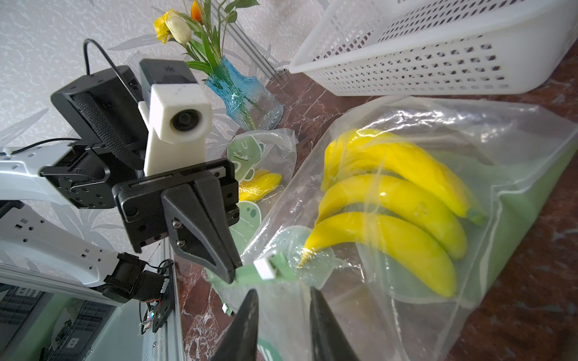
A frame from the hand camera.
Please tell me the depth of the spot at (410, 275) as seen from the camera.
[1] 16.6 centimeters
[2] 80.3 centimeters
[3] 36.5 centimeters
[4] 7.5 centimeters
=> [1]
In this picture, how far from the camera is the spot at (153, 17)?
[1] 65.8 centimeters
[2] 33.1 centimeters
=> [1]
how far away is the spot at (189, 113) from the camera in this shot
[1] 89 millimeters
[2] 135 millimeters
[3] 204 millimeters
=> [2]
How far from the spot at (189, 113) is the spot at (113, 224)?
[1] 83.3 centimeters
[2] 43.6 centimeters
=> [1]
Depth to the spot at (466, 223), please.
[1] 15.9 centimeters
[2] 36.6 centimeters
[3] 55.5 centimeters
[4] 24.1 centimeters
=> [1]
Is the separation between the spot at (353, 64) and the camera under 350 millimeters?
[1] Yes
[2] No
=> [1]
